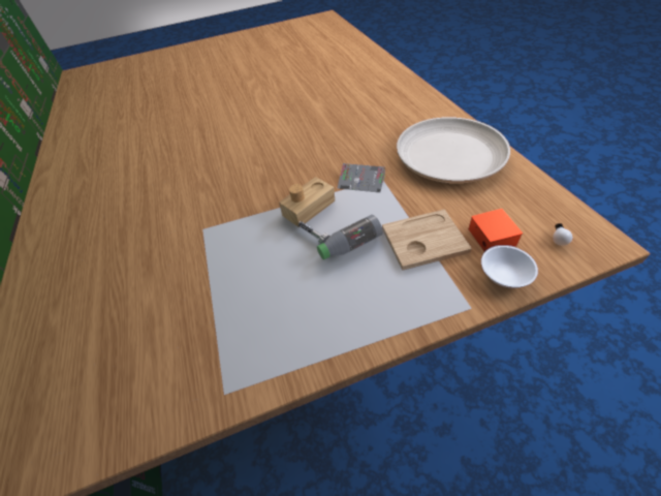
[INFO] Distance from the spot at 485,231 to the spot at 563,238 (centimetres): 14.0
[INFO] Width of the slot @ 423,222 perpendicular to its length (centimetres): 3.2
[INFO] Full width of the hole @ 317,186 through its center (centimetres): 2.9
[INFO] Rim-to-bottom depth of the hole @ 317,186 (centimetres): 0.6
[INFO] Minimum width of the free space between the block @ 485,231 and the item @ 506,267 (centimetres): 0.8
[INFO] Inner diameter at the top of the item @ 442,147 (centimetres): 25.4
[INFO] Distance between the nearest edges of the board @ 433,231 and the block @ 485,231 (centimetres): 2.6
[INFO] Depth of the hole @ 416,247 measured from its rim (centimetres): 1.0
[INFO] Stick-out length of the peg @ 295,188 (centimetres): 2.6
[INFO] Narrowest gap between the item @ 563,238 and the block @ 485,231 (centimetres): 6.4
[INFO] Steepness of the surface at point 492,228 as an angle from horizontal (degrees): 0
